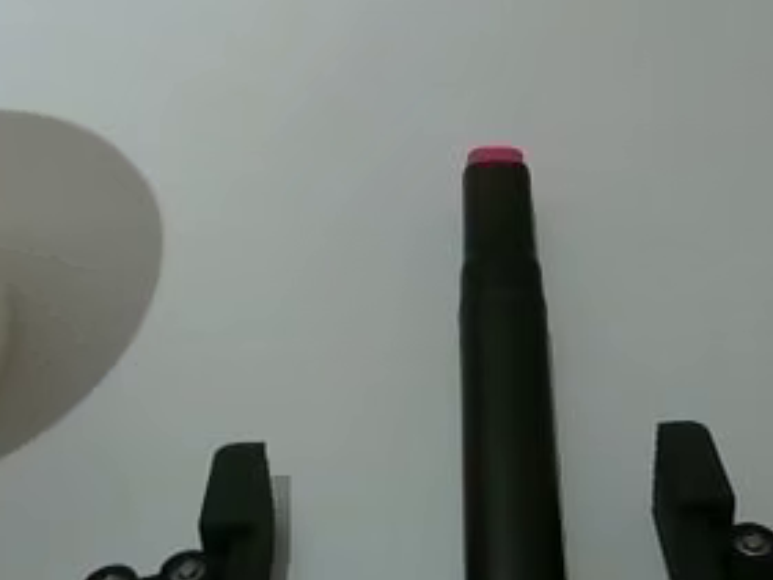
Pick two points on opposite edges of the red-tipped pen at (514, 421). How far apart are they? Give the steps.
Actual size ≈ 1.5 cm
Edge pixels: (462, 424), (553, 420)
Size in pixels = sqrt((553 - 462)^2 + (424 - 420)^2) = 91 px
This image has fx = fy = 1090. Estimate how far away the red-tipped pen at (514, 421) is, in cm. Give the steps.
Distance = focal length * actual size / size in pixels = 1090 * 1.5 / 91 = 18.0 cm
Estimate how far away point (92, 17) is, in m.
0.266
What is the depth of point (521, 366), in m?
0.184
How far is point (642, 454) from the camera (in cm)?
19.2
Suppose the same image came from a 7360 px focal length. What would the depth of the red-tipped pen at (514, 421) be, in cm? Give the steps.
Distance = focal length * actual size / size in pixels = 7360 * 1.5 / 91 = 121.3 cm
